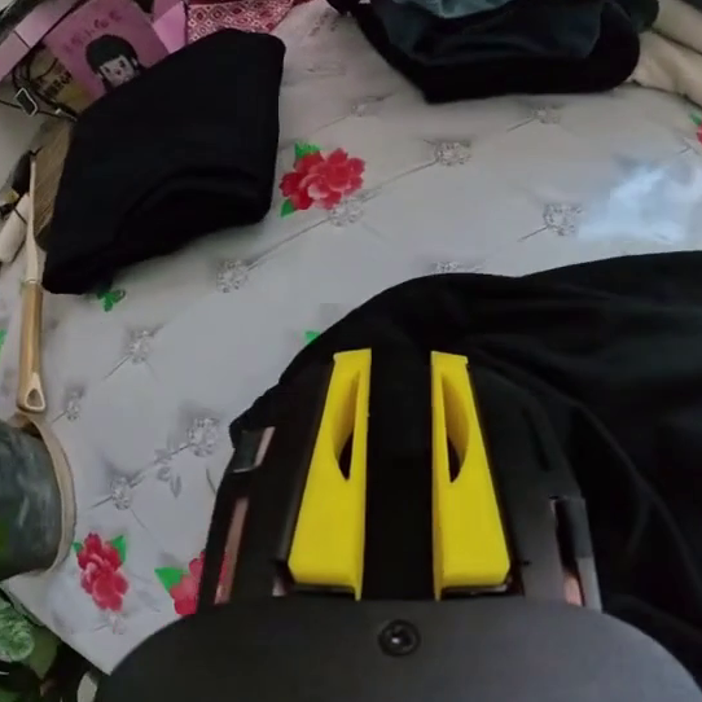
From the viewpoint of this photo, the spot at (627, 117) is 24.3 centimeters away.
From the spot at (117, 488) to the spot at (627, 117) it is 58.0 centimeters.
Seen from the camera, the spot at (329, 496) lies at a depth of 7.6 centimeters.
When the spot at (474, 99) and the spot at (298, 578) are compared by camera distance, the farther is the spot at (474, 99).
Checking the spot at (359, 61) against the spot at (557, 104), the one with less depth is the spot at (557, 104).
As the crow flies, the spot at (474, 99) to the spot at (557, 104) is 8.2 centimeters.
